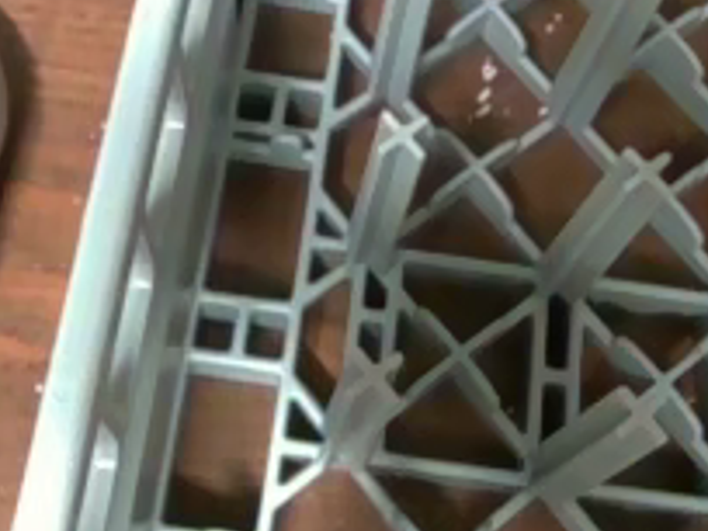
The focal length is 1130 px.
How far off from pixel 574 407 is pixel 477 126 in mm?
88

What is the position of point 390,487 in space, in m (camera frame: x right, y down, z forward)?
(0.009, 0.057, 0.294)

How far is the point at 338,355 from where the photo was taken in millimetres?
305

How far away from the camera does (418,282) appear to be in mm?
310

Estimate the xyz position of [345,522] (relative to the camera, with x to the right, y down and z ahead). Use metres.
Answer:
(-0.002, 0.065, 0.294)

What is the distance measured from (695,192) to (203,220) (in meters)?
0.14

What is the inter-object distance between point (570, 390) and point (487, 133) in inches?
3.18

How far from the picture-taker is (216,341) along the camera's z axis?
0.30 m

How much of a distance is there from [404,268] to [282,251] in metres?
0.04

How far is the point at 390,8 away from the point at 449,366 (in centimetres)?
9.2

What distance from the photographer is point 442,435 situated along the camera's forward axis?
0.30 m

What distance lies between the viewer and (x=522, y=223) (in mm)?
320

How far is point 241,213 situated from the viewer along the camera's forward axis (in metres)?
0.32

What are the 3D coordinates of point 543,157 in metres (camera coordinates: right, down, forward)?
(0.055, -0.032, 0.328)

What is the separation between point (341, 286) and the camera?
30.9 cm

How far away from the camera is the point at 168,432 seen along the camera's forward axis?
287 millimetres

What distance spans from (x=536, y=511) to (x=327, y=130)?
0.12 metres

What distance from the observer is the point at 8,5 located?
0.34m
